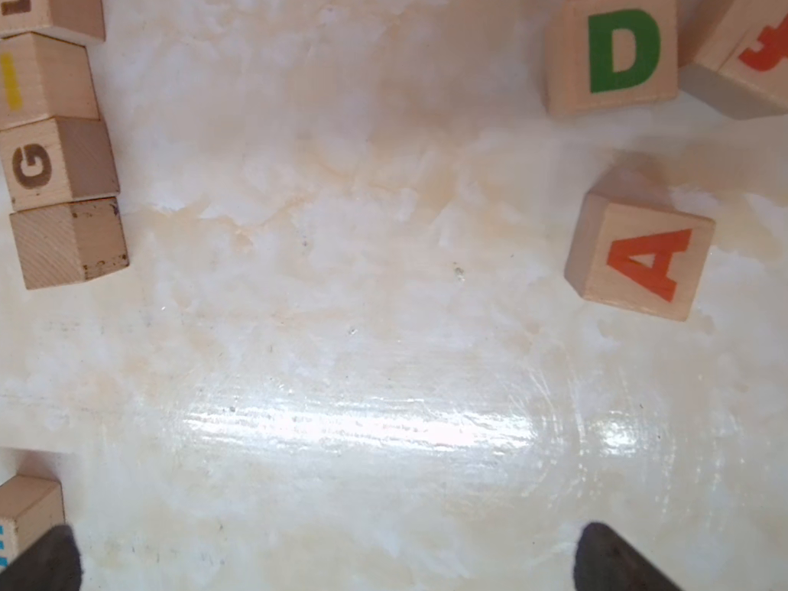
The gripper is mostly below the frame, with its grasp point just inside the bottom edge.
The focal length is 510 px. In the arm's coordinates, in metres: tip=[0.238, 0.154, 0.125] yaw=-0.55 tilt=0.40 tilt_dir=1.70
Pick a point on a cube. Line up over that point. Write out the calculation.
Cube: pixel (611, 36)
Going straight down, the gripper lands at: (395, 357)
Error right in the picture ≈ 0.060 m
Error up in the picture ≈ 0.103 m
Picture right, in the arm's axes = (cos(yaw), sin(yaw)) = (cos(-0.55), sin(-0.55)) = (0.853, -0.523)
Picture up, in the arm's axes = (-sin(yaw), cos(yaw)) = (0.523, 0.853)
Move = error right × picture right + error up × picture up = 0.060 × (0.853, -0.523) + 0.103 × (0.523, 0.853) = (0.105, 0.056) m
Target = tip + move = (0.238, 0.154) + (0.105, 0.056) = (0.343, 0.210) m
Length of the move = √(0.105² + 0.056²) = 0.119 m
Lined up to begin with (within 0.02 m)? 0.119 ≥ 0.02, so no
